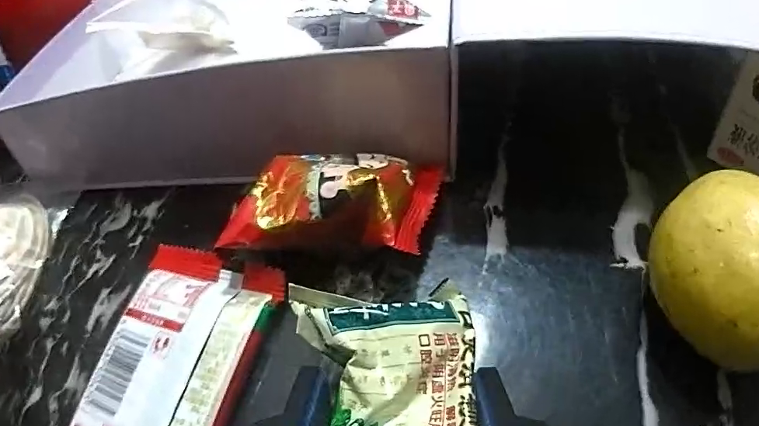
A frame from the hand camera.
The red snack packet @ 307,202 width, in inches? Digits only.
1.2
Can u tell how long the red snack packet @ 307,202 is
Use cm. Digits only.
6.3
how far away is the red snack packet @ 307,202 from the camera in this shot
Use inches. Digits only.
5.5
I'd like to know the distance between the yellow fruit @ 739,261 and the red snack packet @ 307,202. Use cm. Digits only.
12.1
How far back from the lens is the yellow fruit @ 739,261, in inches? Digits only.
3.8
